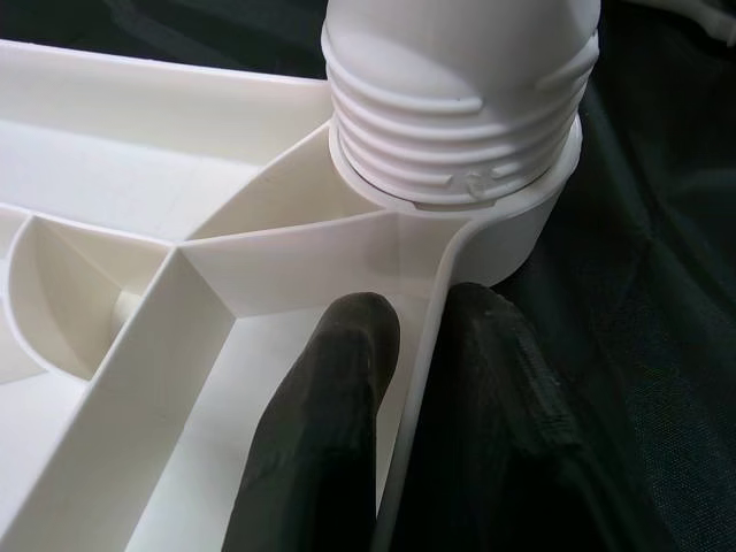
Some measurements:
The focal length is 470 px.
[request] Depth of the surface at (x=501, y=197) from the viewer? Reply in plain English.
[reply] 93 millimetres or so.
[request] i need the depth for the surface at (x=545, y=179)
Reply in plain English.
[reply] About 98 millimetres.
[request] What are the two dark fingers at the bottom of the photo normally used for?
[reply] Gripping and holding objects
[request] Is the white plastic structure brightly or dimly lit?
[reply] Brightly
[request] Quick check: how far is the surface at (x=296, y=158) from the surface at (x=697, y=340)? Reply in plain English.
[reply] Roughly 112 millimetres in a straight line.
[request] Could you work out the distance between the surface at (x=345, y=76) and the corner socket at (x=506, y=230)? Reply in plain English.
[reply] Estimated: 43 millimetres.
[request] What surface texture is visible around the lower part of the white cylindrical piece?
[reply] Raised horizontal ridges run around its lower part.
